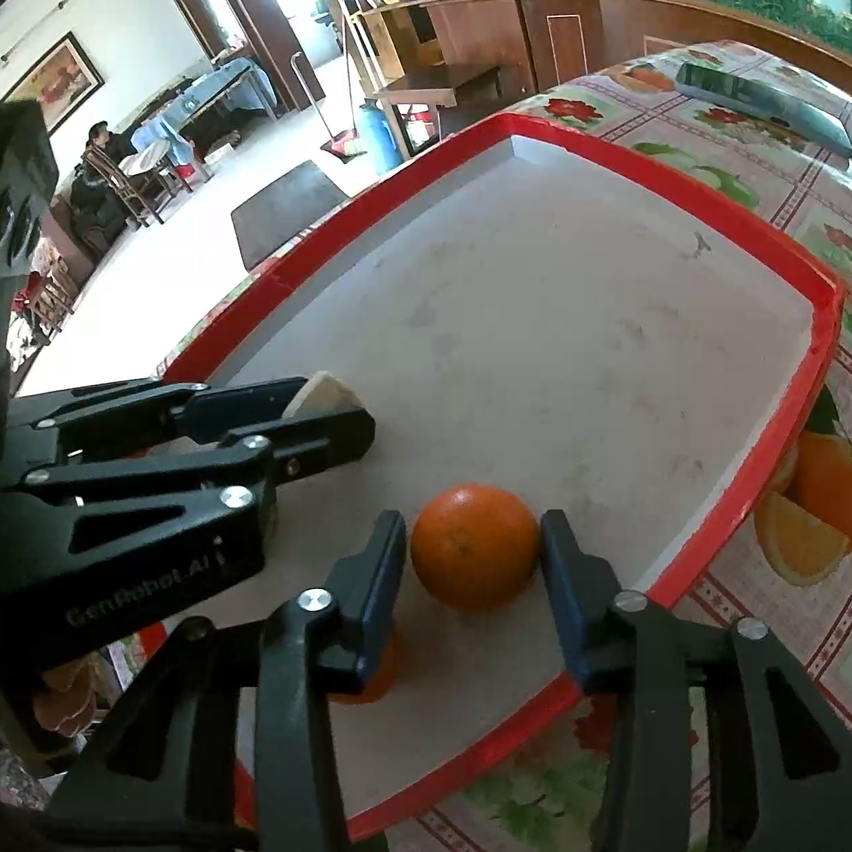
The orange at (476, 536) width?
Around 3.4 centimetres
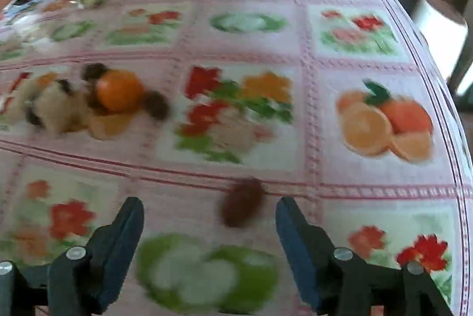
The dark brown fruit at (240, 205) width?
Around 2.2 centimetres
